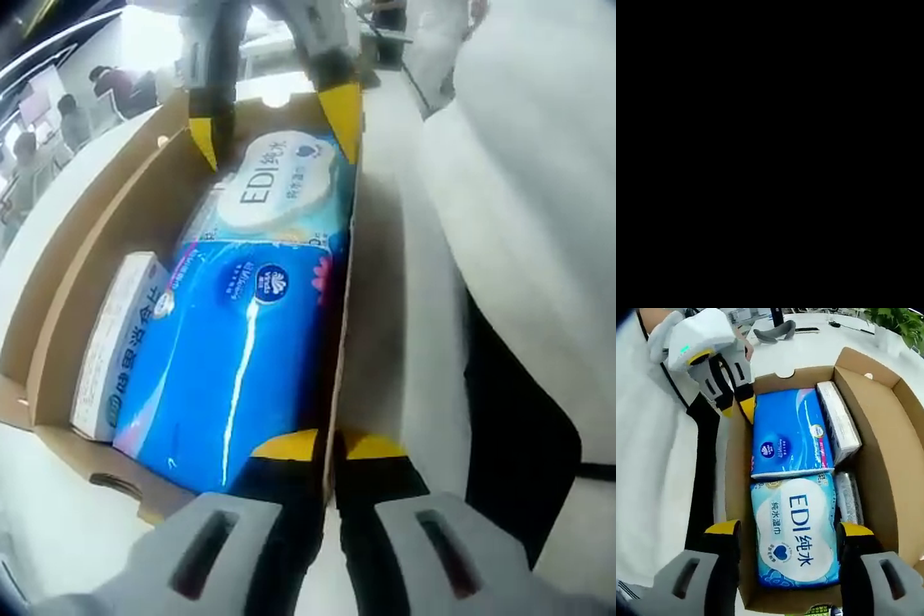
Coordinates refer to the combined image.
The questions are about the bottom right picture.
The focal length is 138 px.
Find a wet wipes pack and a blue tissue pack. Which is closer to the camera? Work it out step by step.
Wet wipes pack: at (793, 538), depth: about 11.7 cm
Blue tissue pack: at (789, 430), depth: about 16.3 cm
Compare the depths: 11.7 < 16.3
Closer: wet wipes pack
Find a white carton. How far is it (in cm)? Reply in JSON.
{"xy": [838, 420], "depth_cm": 15.2}
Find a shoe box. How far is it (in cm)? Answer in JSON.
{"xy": [890, 453], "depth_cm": 11.0}
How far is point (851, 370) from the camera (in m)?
0.162
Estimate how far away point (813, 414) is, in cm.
17.0
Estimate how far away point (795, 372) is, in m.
0.168
